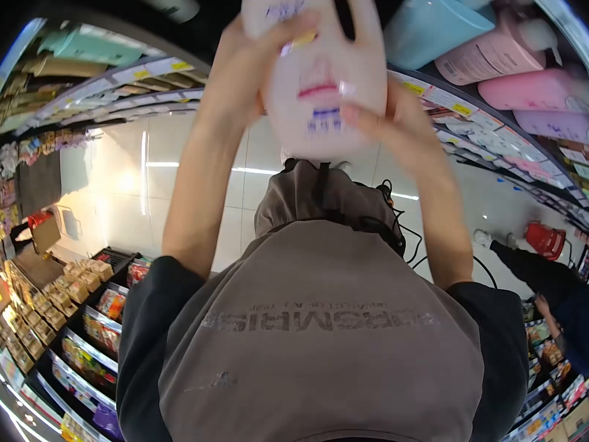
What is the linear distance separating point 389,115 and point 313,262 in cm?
18.5

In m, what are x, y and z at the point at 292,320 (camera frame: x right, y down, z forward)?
(-0.003, 0.091, 0.194)

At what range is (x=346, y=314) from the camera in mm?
201

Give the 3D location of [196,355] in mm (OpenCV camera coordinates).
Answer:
(-82, 108, 150)

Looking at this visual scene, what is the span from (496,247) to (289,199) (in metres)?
1.793

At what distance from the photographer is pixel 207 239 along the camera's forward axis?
278mm

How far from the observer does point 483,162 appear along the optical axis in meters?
0.804

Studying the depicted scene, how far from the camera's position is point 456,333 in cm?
16.9

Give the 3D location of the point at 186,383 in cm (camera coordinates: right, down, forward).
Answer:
(-8.7, 12.4, 12.8)

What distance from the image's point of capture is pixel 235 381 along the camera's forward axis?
13.6 centimetres

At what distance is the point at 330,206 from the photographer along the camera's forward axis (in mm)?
390

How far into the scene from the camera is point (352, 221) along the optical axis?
38.0 centimetres

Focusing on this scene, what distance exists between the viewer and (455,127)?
51.7 cm

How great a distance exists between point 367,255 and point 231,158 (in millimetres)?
205

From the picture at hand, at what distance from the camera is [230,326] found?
18.7 cm
